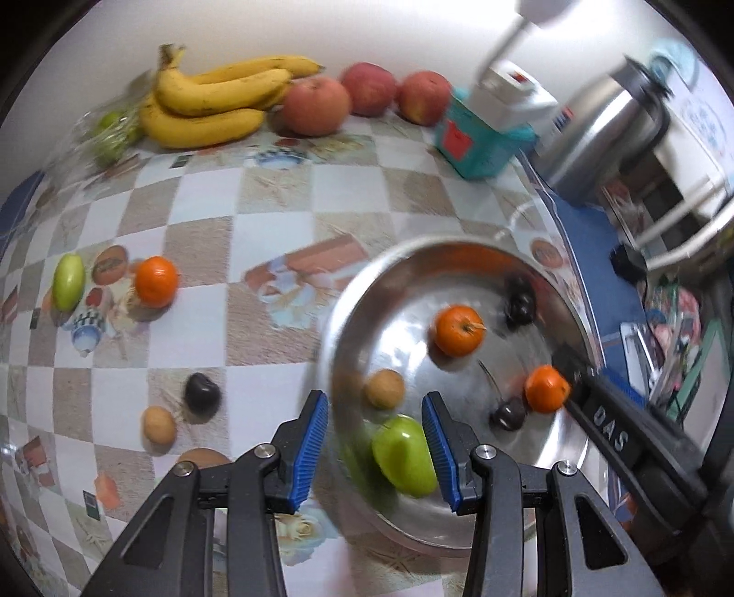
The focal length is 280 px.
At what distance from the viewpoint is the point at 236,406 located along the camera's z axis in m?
0.165

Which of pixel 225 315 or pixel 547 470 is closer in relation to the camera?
pixel 547 470

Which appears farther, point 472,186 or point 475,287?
point 472,186

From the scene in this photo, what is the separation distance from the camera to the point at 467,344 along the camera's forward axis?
181 mm

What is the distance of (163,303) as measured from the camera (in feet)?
0.521

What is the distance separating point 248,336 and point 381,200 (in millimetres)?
161

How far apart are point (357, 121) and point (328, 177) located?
12.0 cm

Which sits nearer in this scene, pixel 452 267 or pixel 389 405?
pixel 389 405

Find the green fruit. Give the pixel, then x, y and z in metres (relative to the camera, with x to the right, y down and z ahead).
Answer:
(404,461), at (0.018, 0.078, 0.145)

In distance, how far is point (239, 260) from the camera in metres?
0.194

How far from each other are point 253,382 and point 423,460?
117 millimetres

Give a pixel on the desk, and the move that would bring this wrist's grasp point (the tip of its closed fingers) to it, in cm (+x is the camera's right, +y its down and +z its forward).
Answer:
(275, 184), offset (-8.6, -15.9, 9.0)

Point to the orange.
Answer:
(156, 281)

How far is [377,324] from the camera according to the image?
0.193 m

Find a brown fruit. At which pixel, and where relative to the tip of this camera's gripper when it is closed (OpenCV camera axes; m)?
(202,457), offset (-0.113, 0.055, 0.018)

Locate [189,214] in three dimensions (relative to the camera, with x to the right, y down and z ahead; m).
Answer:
(-0.159, -0.095, 0.195)

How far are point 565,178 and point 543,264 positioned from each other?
18.3 centimetres

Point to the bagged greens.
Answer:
[108, 133]

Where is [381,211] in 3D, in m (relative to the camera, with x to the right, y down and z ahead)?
(0.009, -0.098, 0.232)

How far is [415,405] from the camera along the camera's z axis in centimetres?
18.9

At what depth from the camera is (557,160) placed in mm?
290

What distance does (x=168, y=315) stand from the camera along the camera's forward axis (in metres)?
0.172
